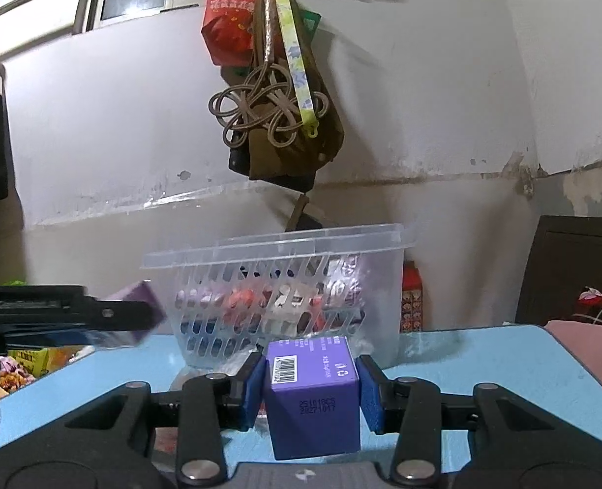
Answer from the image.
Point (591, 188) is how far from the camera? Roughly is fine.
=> Approximately 0.85 m
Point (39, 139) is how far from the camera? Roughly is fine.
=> Approximately 0.99 m
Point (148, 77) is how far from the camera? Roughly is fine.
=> Approximately 1.02 m
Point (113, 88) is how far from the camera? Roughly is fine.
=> Approximately 1.01 m
